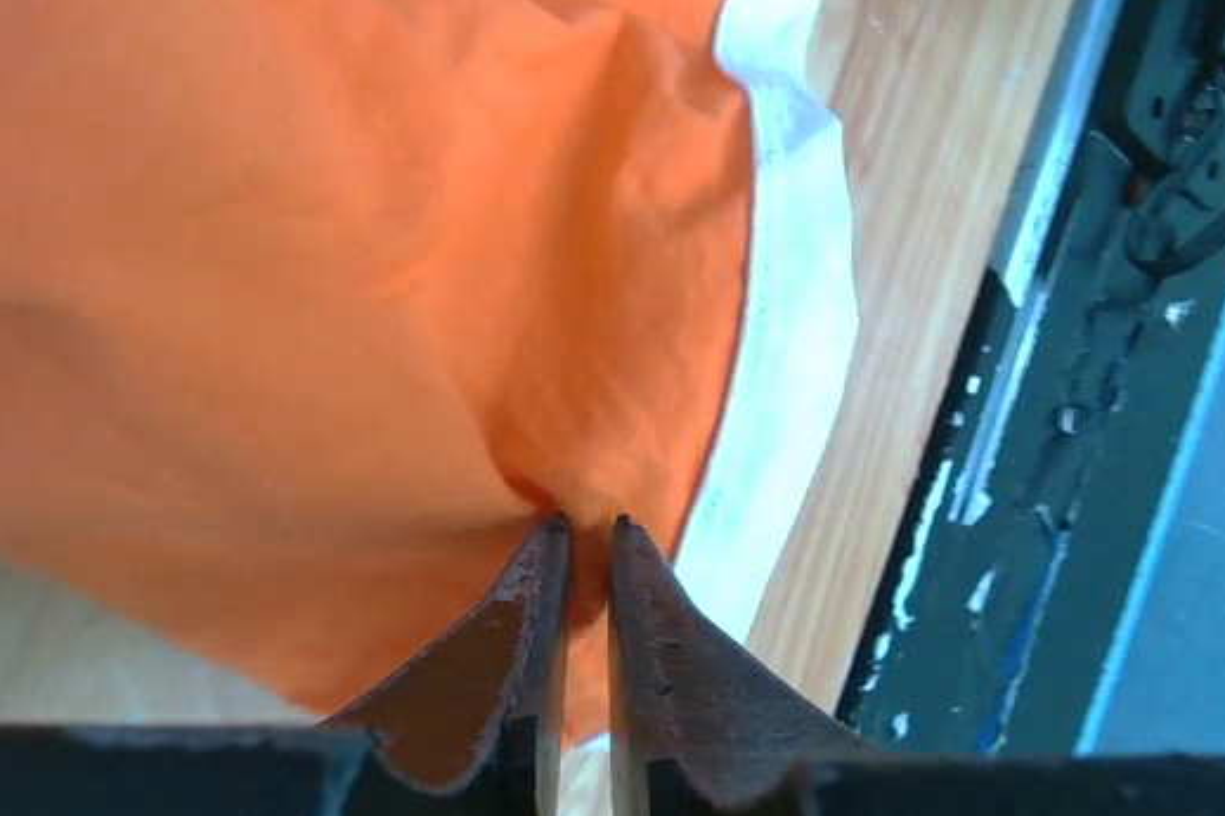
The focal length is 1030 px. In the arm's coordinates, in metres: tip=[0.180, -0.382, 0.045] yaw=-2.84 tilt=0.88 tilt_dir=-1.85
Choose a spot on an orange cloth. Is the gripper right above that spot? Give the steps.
Orange cloth: at (164, 176)
Where the gripper would land: (473, 488)
Offset right in the picture ≈ -0.054 m
Offset up in the picture ≈ 0.050 m
Picture right, in the arm's axes = (cos(yaw), sin(yaw)) = (cos(-2.84), sin(-2.84)) = (-0.955, -0.297)
Picture up, in the arm's axes = (-sin(yaw), cos(yaw)) = (0.297, -0.955)
Move = offset right · picture right + offset up · picture up = -0.054 · (-0.955, -0.297) + 0.050 · (0.297, -0.955) = (0.066, -0.032) m
Goal = tip + move = (0.180, -0.382) + (0.066, -0.032) = (0.246, -0.414) m
Distance to move = √(0.066² + (-0.032)²) = 0.073 m
Lined up (within 0.02 m)? 0.073 ≥ 0.02, so no
